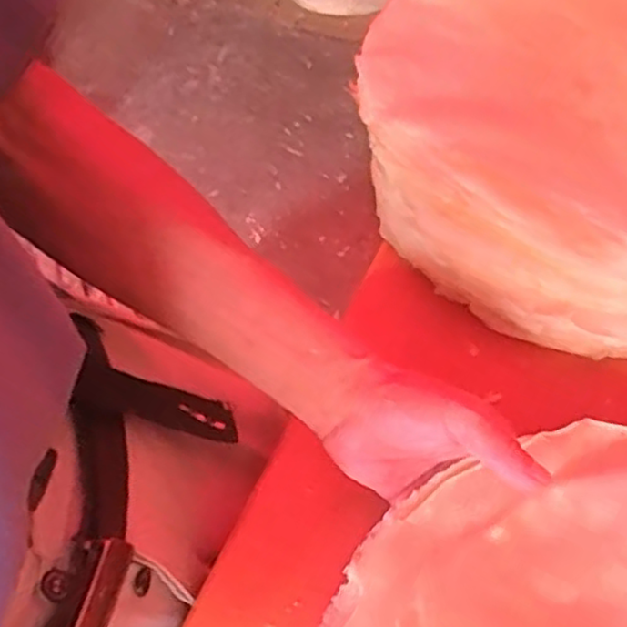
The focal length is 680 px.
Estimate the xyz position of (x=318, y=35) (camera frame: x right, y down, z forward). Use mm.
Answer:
(31, -703, 1798)

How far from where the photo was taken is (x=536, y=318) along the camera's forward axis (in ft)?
1.39

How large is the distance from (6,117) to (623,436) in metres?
0.36

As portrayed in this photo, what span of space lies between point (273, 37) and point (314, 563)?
1656 millimetres

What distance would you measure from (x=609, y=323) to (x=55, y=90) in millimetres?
334

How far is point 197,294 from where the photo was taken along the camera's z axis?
15.13 inches

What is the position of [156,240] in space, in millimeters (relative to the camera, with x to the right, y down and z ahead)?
(-76, -37, 381)

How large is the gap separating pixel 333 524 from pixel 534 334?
7.00 inches

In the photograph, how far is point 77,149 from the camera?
1.250 ft

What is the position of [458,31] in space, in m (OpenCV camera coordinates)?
(0.113, -0.215, 0.518)

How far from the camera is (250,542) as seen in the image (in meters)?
0.42

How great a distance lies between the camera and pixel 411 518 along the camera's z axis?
37.3 centimetres

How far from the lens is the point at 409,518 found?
0.37 metres

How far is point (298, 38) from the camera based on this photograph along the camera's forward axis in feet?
5.89

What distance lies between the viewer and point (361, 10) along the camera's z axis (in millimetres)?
1746

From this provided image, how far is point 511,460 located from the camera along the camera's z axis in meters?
0.34

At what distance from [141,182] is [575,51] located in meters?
0.32
